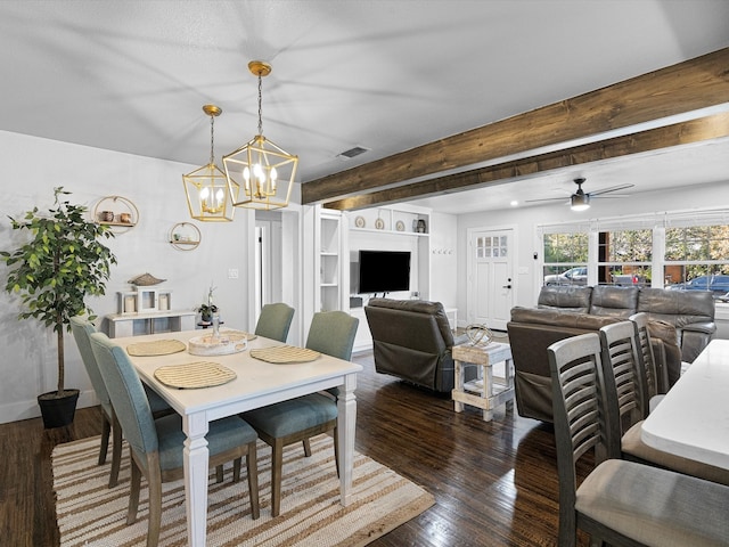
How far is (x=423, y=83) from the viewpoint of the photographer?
2.46 m

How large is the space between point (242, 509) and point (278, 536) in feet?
1.04

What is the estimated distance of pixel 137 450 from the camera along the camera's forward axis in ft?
5.82

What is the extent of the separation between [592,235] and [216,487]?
6.76m

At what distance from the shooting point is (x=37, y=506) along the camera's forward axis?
7.08ft

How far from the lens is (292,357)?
2.33 meters

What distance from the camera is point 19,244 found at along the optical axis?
341 centimetres

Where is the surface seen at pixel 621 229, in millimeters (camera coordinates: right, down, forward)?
(4140, -707, 6406)

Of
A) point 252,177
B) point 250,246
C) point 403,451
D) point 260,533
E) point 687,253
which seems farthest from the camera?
point 687,253

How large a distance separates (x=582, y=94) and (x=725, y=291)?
4.84 metres

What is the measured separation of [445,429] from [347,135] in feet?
8.44

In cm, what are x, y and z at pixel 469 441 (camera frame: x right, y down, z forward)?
(79, 125, 297)

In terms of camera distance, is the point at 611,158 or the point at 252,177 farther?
the point at 611,158

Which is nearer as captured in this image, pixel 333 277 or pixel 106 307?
pixel 106 307

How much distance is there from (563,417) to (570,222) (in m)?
6.51

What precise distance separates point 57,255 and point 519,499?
3.75 m

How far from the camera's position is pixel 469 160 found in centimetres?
326

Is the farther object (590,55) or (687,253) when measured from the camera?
(687,253)

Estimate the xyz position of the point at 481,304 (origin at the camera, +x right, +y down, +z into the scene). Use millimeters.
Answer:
(2419, 649, 8234)

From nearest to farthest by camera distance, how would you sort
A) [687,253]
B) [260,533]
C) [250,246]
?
1. [260,533]
2. [250,246]
3. [687,253]

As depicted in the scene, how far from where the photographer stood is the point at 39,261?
3072mm

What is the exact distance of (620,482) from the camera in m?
1.32

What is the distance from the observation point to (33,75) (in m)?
2.38
